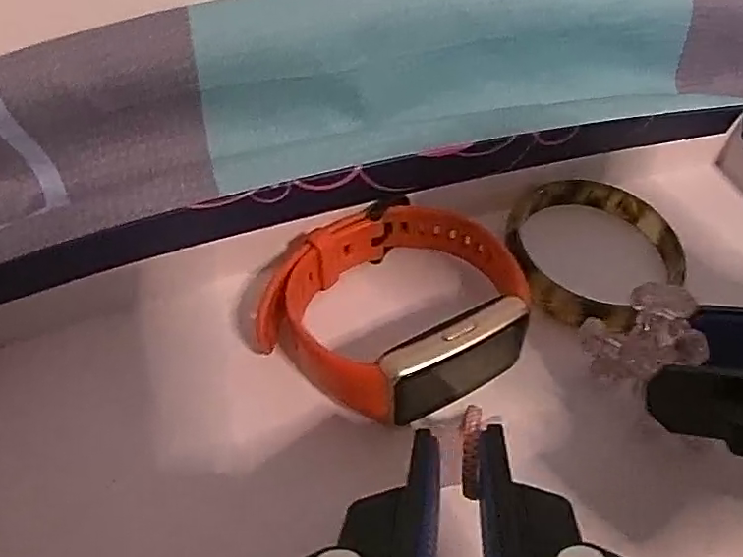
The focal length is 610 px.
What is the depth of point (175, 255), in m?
0.159
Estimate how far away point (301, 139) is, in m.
0.246
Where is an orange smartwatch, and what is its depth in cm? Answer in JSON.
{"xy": [458, 356], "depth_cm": 14.4}
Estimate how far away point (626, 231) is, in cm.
21.0
